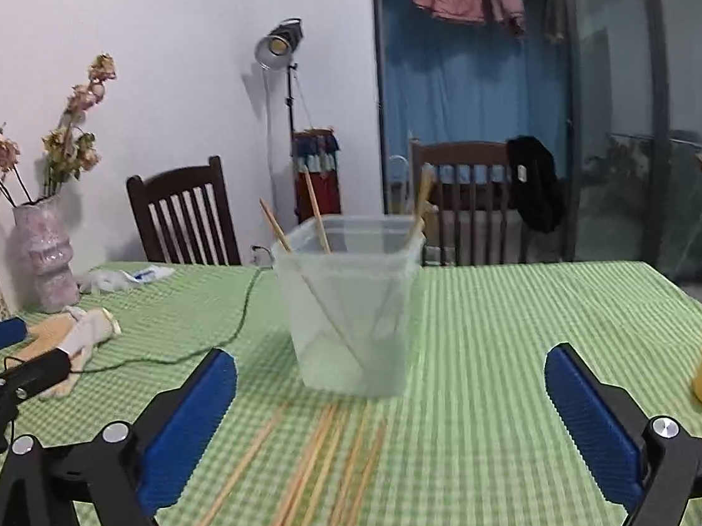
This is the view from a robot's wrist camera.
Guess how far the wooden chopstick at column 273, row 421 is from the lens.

37.3 centimetres

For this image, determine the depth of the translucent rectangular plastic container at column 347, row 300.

37.9 centimetres

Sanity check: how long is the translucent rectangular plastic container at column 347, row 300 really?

22.3 centimetres

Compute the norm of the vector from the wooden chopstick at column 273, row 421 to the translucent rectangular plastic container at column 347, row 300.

16.1 centimetres

